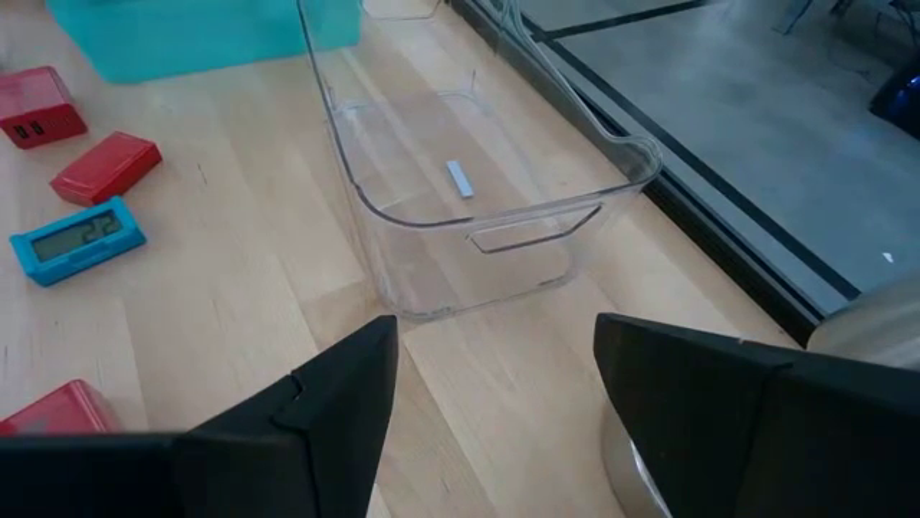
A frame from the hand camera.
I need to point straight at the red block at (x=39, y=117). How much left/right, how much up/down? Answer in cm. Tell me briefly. Shift it 31.9 centimeters left and 3.1 centimeters up.
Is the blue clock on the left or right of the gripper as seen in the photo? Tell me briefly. Easy: left.
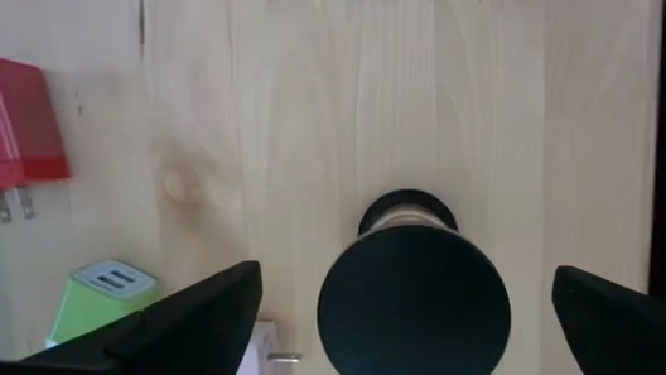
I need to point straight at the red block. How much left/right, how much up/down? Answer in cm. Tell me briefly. Shift it 16.9 centimeters left and 2.0 centimeters up.
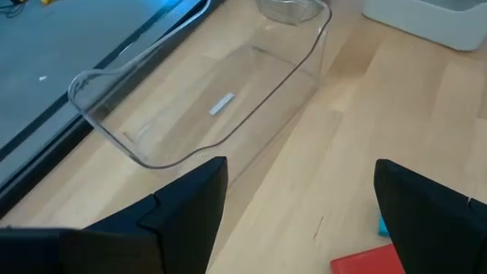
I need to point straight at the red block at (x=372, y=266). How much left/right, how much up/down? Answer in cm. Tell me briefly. Shift it 7.5 centimeters right and 15.1 centimeters down.
